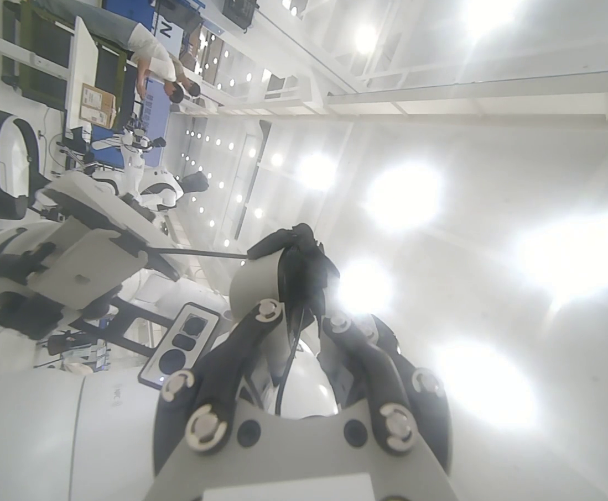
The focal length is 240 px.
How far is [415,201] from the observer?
2386 mm

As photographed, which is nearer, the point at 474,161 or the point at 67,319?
the point at 67,319

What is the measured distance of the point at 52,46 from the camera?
193.6 centimetres

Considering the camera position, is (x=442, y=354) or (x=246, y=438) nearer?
(x=246, y=438)

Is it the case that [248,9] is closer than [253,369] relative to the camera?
No

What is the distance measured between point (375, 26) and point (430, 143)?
1752 mm

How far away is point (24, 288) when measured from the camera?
5.99 inches

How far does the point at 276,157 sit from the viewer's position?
16.183 feet

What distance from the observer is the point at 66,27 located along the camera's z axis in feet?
6.39

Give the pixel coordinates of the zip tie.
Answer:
(200, 253)

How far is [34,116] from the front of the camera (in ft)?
6.92

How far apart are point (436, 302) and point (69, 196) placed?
2.68m

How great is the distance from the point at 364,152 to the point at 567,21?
1.85 m

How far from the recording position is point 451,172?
93.12 inches

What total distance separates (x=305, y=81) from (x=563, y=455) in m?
4.01

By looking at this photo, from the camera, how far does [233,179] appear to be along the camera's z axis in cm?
612.5

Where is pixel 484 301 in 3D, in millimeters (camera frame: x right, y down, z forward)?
(1504, 424, 2006)

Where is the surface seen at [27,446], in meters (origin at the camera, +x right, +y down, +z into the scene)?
(-0.279, 0.199, 0.250)
